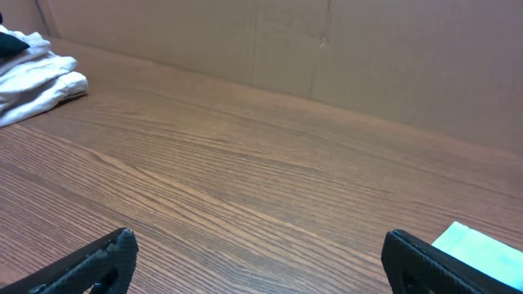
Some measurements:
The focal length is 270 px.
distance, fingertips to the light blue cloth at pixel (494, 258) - 353 millimeters
